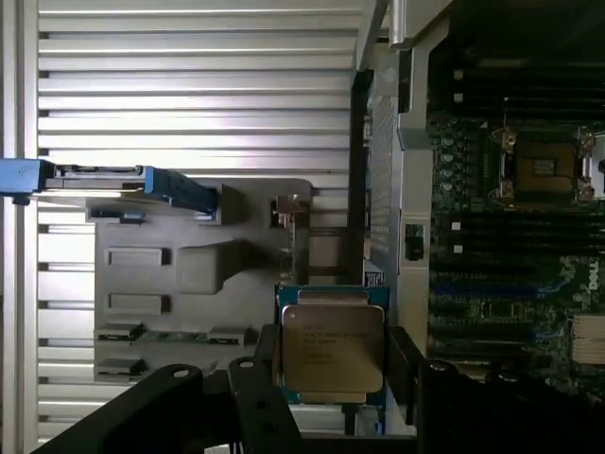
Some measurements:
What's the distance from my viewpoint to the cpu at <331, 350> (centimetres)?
14.4 cm
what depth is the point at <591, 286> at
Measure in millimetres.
347 mm
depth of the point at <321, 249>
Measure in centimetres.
37.1 cm
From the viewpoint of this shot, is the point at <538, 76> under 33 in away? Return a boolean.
true
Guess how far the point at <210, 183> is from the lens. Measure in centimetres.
37.4 cm
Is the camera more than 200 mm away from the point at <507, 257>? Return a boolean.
true
